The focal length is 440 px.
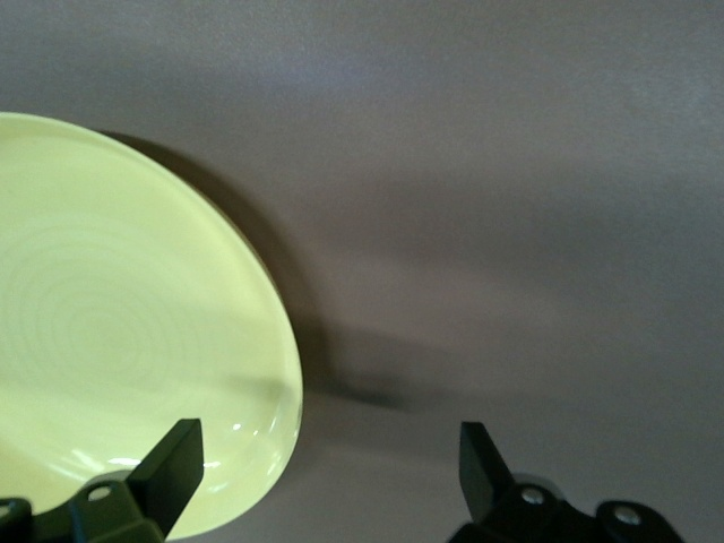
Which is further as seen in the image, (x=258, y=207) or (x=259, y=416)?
(x=259, y=416)

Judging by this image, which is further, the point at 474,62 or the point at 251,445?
the point at 251,445

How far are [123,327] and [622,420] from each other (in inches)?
8.11

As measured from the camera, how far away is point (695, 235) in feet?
0.48

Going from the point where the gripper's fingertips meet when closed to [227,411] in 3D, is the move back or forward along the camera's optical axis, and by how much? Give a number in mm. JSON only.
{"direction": "forward", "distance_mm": 21}

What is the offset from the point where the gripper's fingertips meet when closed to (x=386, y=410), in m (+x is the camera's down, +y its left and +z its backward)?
(-0.002, -0.020, -0.020)

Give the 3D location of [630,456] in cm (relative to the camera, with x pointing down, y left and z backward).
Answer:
(7.6, -11.0, -18.0)

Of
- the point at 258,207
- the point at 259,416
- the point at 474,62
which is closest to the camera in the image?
the point at 474,62

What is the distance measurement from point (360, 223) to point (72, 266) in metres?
0.12

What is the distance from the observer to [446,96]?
0.14 meters

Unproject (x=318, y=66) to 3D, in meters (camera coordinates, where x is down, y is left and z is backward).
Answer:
(-0.067, 0.015, -0.141)

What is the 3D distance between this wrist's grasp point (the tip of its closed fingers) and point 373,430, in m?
0.03

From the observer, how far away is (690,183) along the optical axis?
0.466 feet

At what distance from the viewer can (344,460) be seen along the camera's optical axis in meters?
0.20

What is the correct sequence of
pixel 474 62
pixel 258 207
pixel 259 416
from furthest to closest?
pixel 259 416 → pixel 258 207 → pixel 474 62

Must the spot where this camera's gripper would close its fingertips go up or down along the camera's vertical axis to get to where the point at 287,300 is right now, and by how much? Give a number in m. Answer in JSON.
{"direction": "up", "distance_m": 0.049}

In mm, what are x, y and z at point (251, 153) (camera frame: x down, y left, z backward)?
(-42, 40, -153)

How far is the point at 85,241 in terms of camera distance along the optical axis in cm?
16.7

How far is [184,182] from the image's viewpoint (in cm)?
14.3

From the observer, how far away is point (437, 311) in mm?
166

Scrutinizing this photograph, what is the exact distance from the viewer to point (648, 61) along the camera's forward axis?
0.13m

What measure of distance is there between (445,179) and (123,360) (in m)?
0.15

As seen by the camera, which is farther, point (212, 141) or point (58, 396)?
point (58, 396)

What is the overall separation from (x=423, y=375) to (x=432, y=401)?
0.043 feet

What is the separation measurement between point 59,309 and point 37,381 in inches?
1.61

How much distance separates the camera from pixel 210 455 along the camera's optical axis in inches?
7.54

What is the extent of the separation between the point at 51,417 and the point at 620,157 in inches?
10.09
